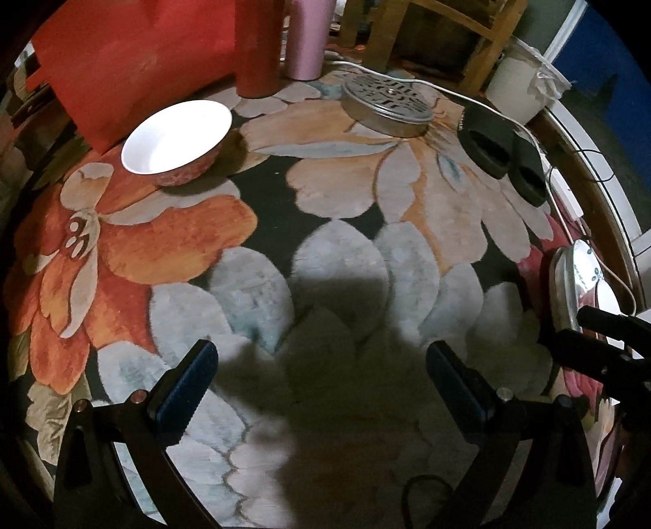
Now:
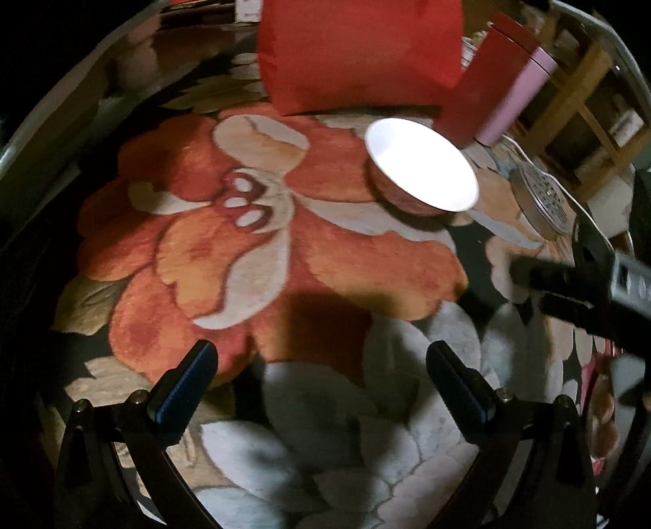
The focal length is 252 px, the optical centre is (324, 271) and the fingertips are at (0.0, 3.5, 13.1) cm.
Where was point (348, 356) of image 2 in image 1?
[140, 328]
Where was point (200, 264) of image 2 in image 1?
[57, 295]
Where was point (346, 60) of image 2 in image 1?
[117, 90]
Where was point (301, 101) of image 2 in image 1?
[107, 138]
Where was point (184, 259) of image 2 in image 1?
[50, 296]
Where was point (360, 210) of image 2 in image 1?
[144, 204]
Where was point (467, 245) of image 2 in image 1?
[259, 183]
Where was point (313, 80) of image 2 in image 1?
[104, 119]
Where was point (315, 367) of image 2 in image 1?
[121, 344]
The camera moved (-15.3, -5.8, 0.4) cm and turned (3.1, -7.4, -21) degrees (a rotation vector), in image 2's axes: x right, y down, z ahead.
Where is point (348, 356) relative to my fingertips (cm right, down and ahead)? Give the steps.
Same point in image 1: (140, 328)
Lens distortion: too large to triangulate
Depth by eye ≈ 17.4 cm
Right of the camera ≈ 1.7 cm
Down from the camera ≈ 6.1 cm
From the fingertips = (right, down, depth) − fingertips = (1.7, 6.1, 17.4) − (0.0, 3.5, 13.1) = (1.7, 2.6, 4.3) cm
Is that point where the fingertips would close? no
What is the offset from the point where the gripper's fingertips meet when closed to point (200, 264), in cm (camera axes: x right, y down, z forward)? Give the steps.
Same point in image 1: (57, 295)
Lens distortion: too large to triangulate
Depth by eye ≈ 17.6 cm
Right of the camera ≈ -9.5 cm
Down from the camera ≈ -0.5 cm
From the fingertips = (right, down, depth) − fingertips = (-9.5, -0.5, 17.6) − (0.0, 3.5, 13.1) = (-9.5, -4.0, 4.5) cm
Is that point where the fingertips would close? no
